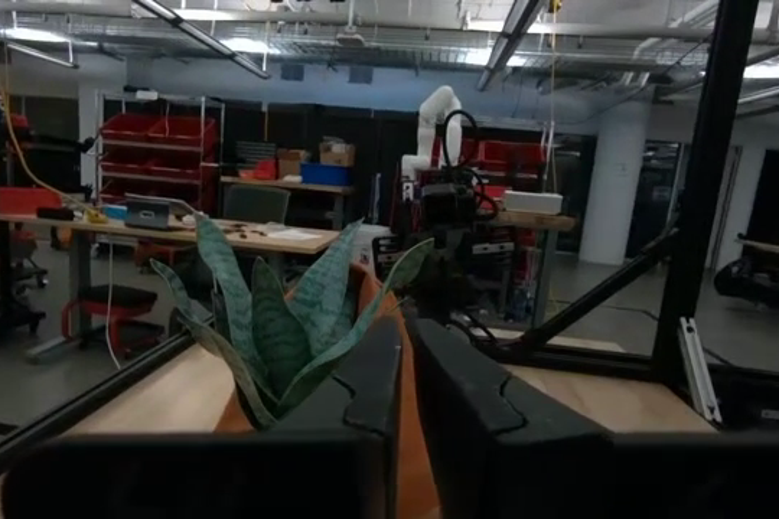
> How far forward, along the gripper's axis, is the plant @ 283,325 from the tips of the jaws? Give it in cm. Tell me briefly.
Around 17.0 centimetres to go.
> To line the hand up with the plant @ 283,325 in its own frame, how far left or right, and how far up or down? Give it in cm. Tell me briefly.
It's 6.3 centimetres to the left and 8.3 centimetres down.
